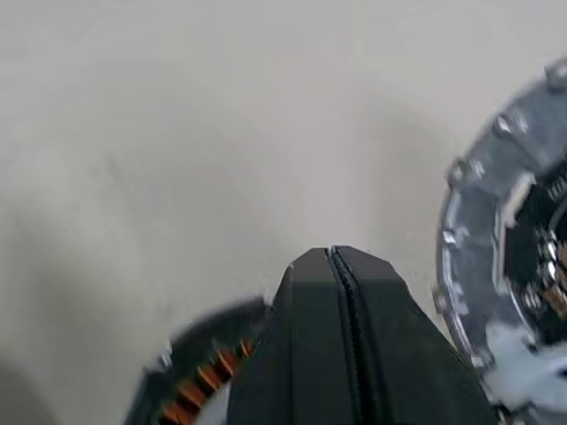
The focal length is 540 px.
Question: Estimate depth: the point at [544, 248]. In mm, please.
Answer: 134 millimeters, roughly.

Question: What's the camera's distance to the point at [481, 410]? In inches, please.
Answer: The point at [481, 410] sits about 2.5 inches away.

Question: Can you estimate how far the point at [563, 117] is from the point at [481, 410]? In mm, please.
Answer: 93 millimeters

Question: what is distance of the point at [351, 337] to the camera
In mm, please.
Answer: Around 70 millimeters.

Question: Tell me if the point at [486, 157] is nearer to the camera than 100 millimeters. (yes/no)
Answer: no

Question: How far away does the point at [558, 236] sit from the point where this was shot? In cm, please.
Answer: Around 13.3 centimeters.

